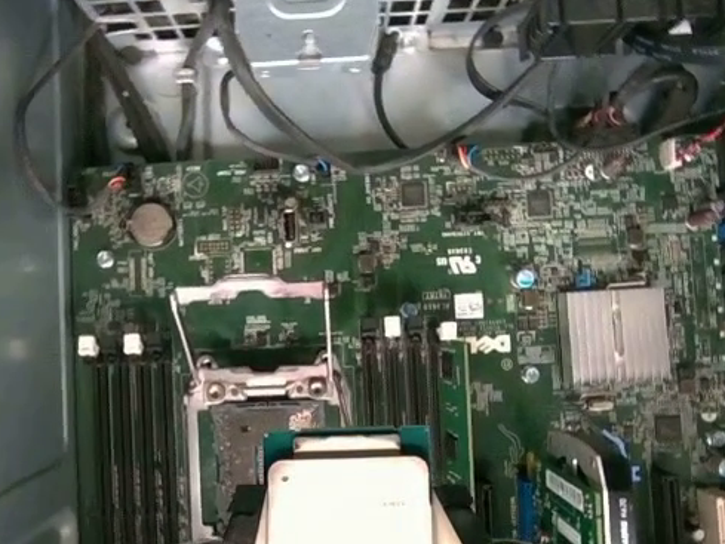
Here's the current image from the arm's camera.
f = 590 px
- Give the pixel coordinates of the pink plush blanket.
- Not in view
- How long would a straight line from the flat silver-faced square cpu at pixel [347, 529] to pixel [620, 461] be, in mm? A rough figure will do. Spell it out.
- One hundred ten millimetres
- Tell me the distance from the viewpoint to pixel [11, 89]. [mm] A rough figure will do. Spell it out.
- Two hundred twenty-six millimetres
